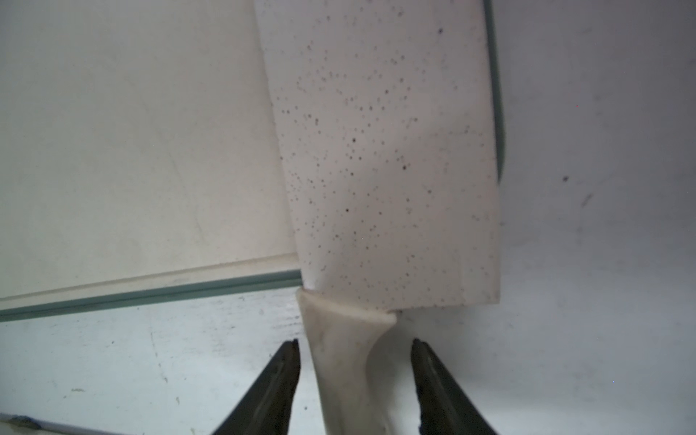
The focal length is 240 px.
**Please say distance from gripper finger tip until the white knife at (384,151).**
Around 73 millimeters

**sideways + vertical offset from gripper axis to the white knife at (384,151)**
11 millimeters to the right and 70 millimeters up

